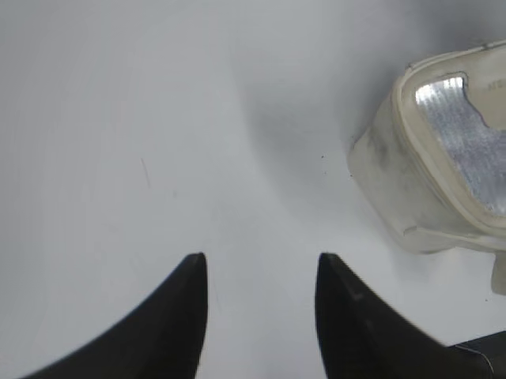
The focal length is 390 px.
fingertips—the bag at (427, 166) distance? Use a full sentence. Measured at the fingertips, my distance to the bag at (427, 166) is 20 cm.
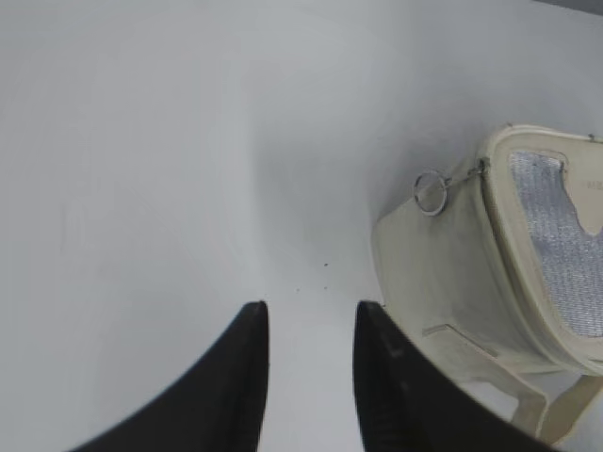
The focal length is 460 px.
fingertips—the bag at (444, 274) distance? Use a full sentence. Measured at the fingertips, my distance to the bag at (444, 274) is 18 cm.
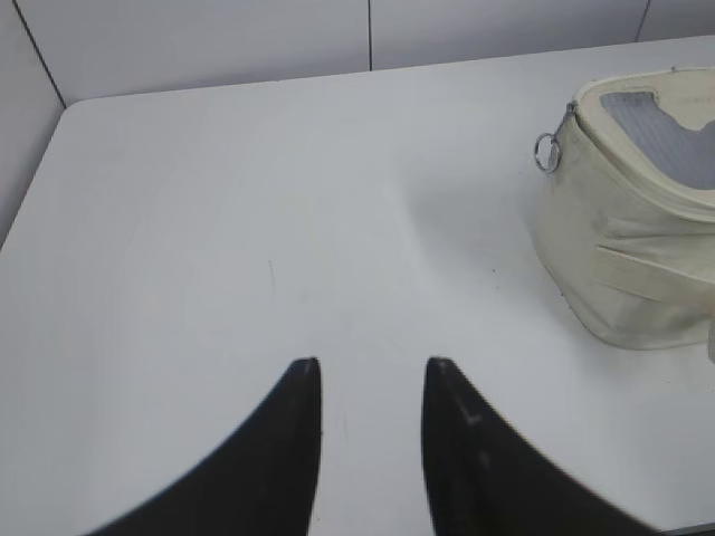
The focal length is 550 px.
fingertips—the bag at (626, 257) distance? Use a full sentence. Measured at the fingertips, my distance to the bag at (626, 257) is 28 cm.
